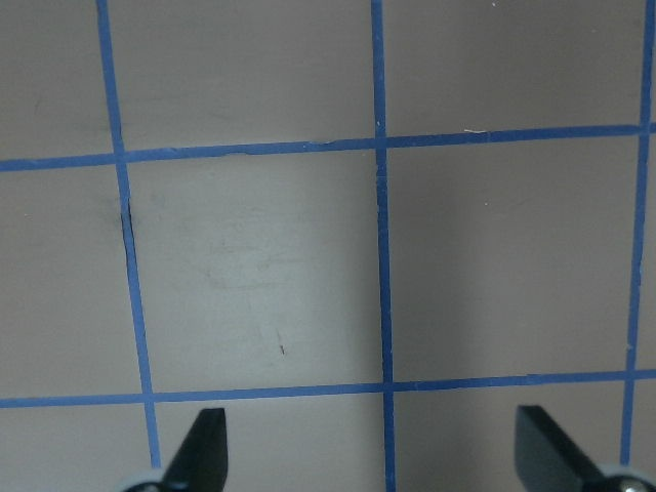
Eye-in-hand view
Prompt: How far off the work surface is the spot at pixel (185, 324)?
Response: Relative to the work surface, the height of the spot at pixel (185, 324) is 0.0 centimeters.

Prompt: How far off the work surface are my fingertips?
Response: The tool tip's height over the work surface is 29.5 centimeters.

